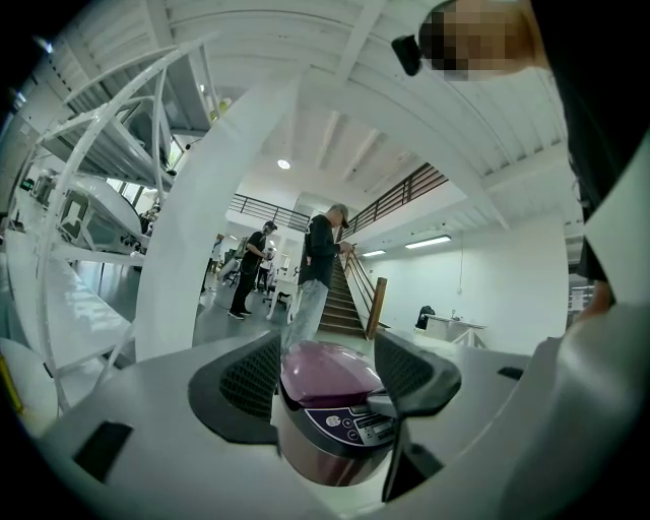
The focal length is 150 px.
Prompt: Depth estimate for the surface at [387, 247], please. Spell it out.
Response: four hundred ninety-one centimetres

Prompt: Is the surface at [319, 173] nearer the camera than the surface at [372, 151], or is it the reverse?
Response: the surface at [372, 151]

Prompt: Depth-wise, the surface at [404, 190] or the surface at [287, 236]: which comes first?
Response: the surface at [404, 190]

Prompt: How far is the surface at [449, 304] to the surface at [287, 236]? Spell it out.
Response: five hundred eighty-nine centimetres

